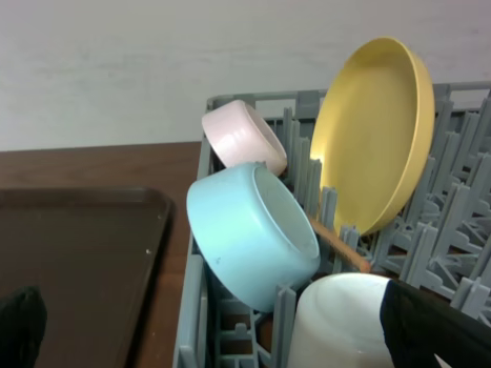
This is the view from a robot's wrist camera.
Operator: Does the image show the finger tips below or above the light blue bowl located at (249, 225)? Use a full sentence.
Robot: In the image, the finger tips are below the light blue bowl located at (249, 225).
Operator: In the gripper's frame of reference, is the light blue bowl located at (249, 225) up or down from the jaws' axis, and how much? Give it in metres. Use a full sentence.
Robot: The up/down offset of the light blue bowl located at (249, 225) from the tool axis, in the gripper's frame, is 0.043 m down.
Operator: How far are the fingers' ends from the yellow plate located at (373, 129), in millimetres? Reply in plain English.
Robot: Straight-line range from the fingertips to the yellow plate located at (373, 129): 293 mm.
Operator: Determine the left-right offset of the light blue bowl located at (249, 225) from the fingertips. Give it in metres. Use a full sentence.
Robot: I need to move sideways to line up with the light blue bowl located at (249, 225), and the move is 0.028 m right.
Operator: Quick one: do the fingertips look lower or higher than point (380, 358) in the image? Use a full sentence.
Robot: The fingertips are higher in the image.
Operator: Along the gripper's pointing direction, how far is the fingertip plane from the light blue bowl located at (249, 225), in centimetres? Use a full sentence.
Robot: In the pointing direction, the distance still to close between the jaws and the light blue bowl located at (249, 225) is 12.0 cm.
